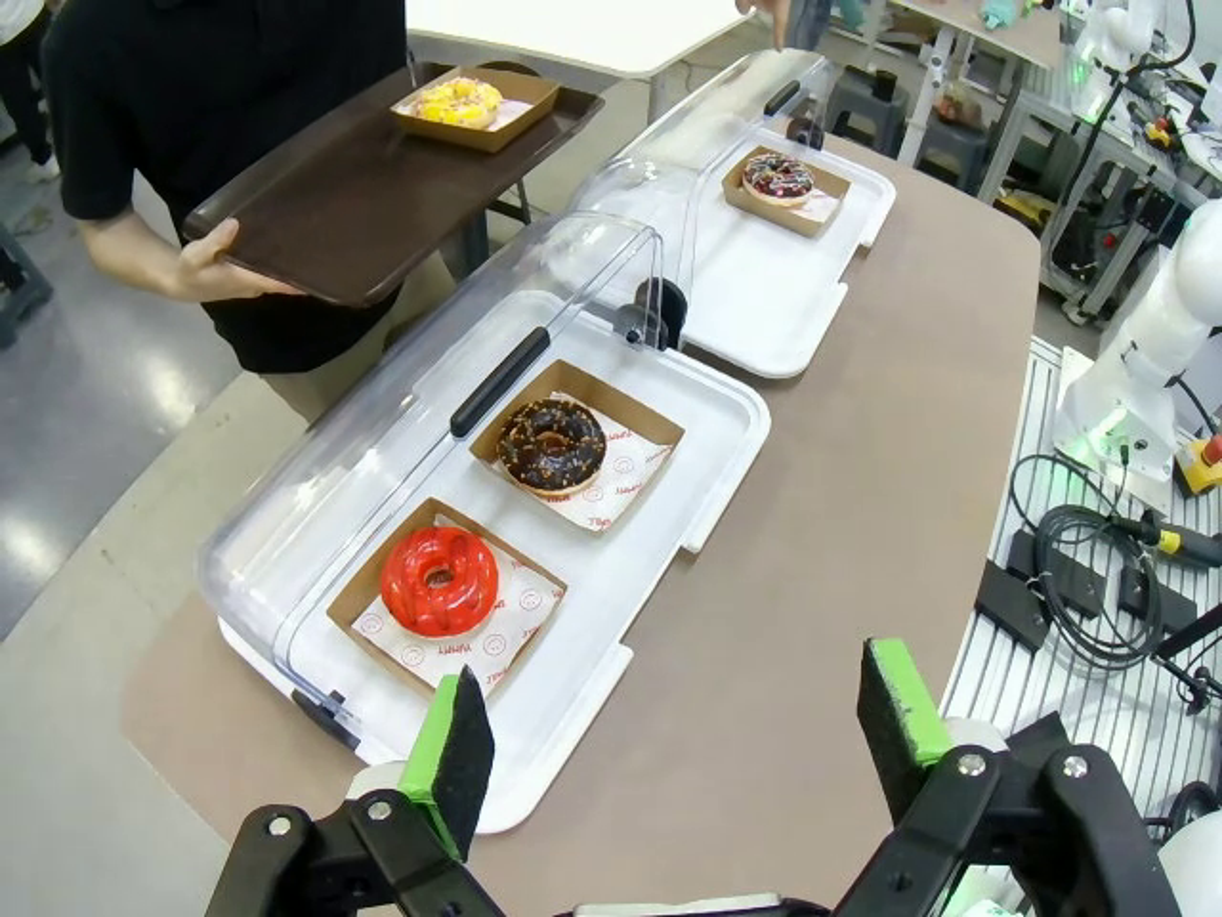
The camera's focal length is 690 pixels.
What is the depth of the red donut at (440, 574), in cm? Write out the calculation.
Actual size ≈ 8.9 cm
Edge pixels: (382, 582), (497, 582)
Size in the image = 497 - 382 = 115 px
Distance = focal length × actual size / size in the image = 690 × 8.9 / 115 = 53.4 cm
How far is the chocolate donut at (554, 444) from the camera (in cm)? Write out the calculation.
Actual size ≈ 9.3 cm
Edge pixels: (505, 423), (598, 469)
Size in the image = √((598 - 505)² + (469 - 423)²) = 104 px
Distance = focal length × actual size / size in the image = 690 × 9.3 / 104 = 61.7 cm
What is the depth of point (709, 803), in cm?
46.7
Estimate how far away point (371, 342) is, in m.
0.872
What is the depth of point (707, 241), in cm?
78.7
